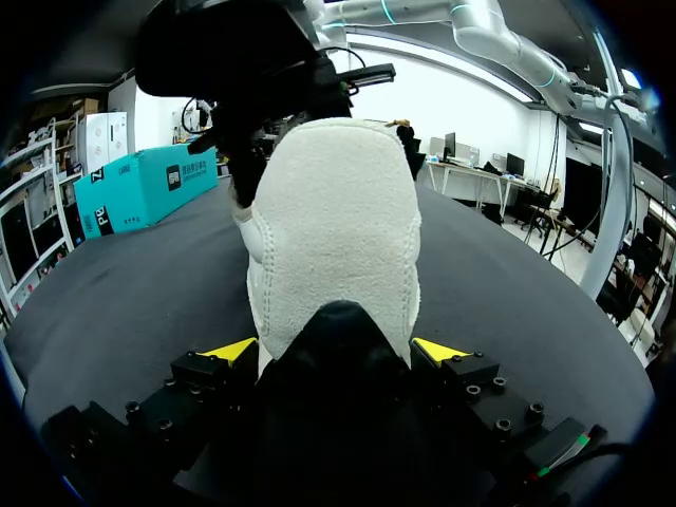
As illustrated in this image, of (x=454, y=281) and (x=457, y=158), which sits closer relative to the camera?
(x=454, y=281)

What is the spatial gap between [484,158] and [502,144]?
62.7 centimetres

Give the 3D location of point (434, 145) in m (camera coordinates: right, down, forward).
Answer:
(1.525, -1.760, 2.894)

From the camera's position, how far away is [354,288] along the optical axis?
77 millimetres

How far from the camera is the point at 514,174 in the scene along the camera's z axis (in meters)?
2.960

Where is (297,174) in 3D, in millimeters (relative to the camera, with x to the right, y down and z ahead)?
(-14, -30, 74)

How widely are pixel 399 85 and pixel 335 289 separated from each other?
3611 millimetres

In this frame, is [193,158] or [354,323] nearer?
[354,323]

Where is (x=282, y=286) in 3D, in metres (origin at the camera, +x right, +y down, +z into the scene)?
(-0.019, 0.010, 0.077)

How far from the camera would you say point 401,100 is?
257.4 cm

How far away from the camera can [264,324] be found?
0.080 m

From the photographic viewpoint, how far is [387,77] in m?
0.087

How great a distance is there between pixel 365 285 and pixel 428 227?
27.8 cm

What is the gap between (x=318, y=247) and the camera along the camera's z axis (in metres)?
0.076

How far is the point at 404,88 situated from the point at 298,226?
361.4 cm

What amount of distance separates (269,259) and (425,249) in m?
0.217

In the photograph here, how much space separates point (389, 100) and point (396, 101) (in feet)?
0.378

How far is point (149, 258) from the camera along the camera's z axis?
21.8cm

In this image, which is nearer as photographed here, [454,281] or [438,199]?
[454,281]

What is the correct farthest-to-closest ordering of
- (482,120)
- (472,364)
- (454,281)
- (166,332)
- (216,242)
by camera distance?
(482,120)
(216,242)
(454,281)
(166,332)
(472,364)

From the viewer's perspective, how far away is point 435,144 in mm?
2879

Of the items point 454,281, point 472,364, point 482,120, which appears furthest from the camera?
point 482,120

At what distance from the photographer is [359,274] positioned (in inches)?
3.01
